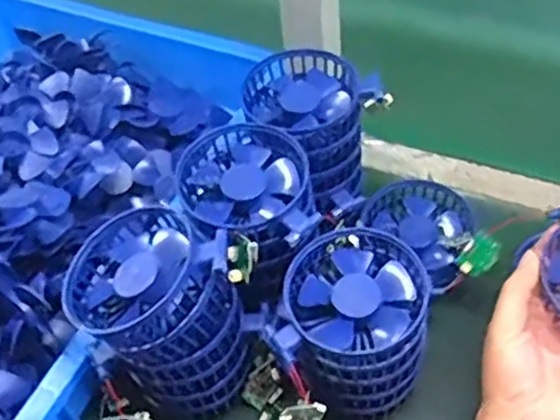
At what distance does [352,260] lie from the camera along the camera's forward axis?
45.1cm

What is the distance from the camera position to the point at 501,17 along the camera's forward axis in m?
0.808

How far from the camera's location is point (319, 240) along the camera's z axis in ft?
1.498

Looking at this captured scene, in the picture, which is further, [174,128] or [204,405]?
[174,128]

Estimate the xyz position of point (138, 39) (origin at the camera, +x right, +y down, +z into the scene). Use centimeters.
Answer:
(-13.9, -16.8, 68.9)

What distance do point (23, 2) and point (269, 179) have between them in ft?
1.317

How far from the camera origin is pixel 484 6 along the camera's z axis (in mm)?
818

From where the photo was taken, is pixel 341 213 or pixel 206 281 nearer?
pixel 206 281

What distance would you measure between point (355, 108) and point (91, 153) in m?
0.229

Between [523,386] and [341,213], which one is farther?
[341,213]

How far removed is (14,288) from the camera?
0.458m

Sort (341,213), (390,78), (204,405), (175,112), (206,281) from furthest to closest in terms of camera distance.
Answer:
(390,78) → (175,112) → (341,213) → (204,405) → (206,281)

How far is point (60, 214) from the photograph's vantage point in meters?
0.517

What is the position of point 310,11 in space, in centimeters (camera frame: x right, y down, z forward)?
(2.5, -16.0, 55.9)

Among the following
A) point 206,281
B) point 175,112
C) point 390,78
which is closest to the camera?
point 206,281

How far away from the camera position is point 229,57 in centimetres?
66.2

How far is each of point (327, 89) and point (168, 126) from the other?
0.579ft

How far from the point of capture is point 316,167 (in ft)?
1.729

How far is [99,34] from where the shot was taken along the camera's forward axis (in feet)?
2.279

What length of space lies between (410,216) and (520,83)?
0.266 meters

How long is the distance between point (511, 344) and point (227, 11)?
0.563 m

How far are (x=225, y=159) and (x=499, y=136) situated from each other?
0.387 m

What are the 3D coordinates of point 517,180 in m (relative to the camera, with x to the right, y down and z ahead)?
(0.219, -0.027, 0.630)
